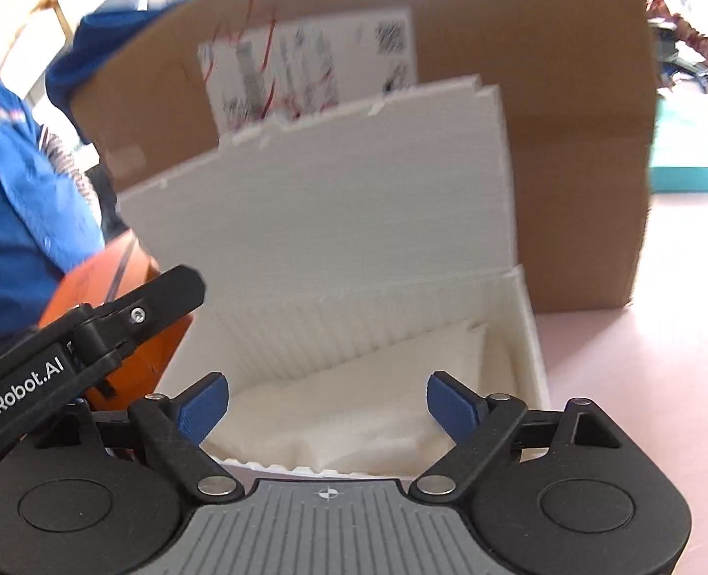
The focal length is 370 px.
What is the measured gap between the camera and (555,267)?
8.34 inches

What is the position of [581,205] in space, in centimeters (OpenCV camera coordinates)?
(12.8, -4.6, 17.7)

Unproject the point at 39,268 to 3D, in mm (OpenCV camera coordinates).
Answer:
(-497, -32, 436)

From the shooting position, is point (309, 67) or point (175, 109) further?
point (175, 109)

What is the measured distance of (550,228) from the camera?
0.193 meters

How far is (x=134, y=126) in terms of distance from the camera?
0.702 ft

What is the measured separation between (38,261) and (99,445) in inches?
23.27

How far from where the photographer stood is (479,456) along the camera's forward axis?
0.066 m

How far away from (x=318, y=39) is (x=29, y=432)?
19.7 centimetres

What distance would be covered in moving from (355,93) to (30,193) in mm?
601

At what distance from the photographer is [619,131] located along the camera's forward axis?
143 mm

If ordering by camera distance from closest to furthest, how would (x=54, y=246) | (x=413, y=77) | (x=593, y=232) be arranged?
(x=413, y=77)
(x=593, y=232)
(x=54, y=246)

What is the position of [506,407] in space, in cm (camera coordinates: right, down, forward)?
(4.0, 3.1, 8.7)

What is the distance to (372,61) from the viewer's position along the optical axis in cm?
15.9

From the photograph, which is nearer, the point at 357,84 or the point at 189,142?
the point at 357,84

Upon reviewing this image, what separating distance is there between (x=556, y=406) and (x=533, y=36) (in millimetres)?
254

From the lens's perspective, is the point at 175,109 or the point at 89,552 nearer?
the point at 89,552

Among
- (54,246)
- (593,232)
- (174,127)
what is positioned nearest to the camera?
(593,232)

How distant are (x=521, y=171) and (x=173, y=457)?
7.63 inches

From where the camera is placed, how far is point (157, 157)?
8.90 inches

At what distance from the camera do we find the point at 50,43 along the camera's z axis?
5.276ft

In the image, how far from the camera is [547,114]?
15.2 cm
